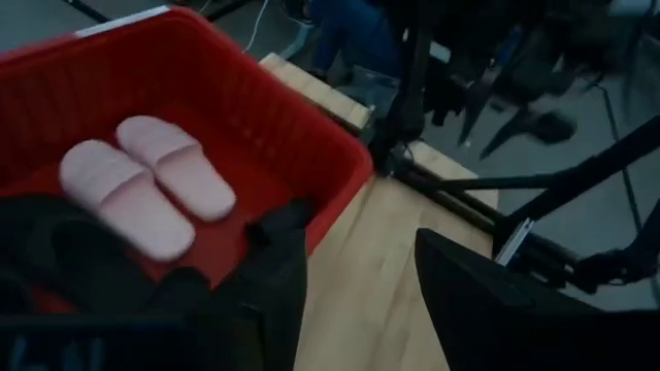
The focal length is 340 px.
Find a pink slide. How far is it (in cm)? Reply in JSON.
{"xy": [106, 180], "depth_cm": 49.0}
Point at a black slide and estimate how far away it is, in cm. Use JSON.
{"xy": [63, 250], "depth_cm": 42.2}
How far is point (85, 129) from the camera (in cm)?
54.9
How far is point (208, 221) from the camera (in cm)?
58.2
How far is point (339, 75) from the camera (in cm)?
222.2
